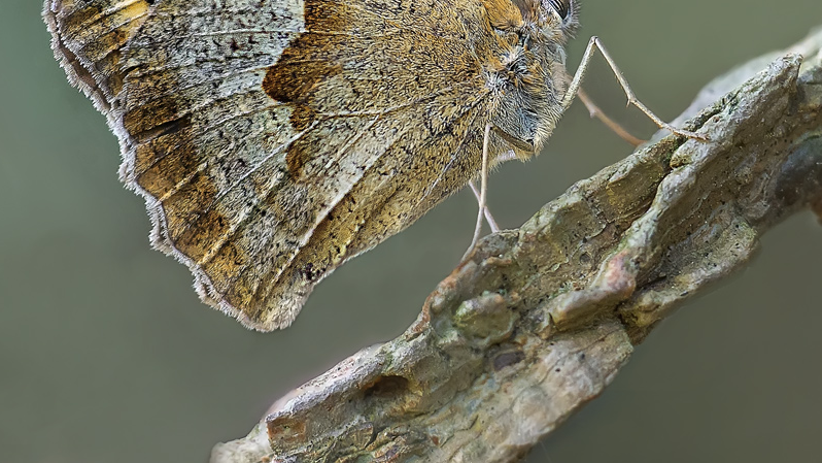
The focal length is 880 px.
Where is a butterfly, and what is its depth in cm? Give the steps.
Location: (302, 90)
Opposite edges: (70, 78), (682, 131)
Apparent span = sqrt((682 - 70)^2 + (131 - 78)^2) = 614 px
Real span: about 2.6 cm
Depth = focal length * real span / apparent span = 880 * 2.6 / 614 = 3.7 cm
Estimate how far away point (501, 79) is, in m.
0.04
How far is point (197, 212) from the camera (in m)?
0.04
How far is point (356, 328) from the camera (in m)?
0.04
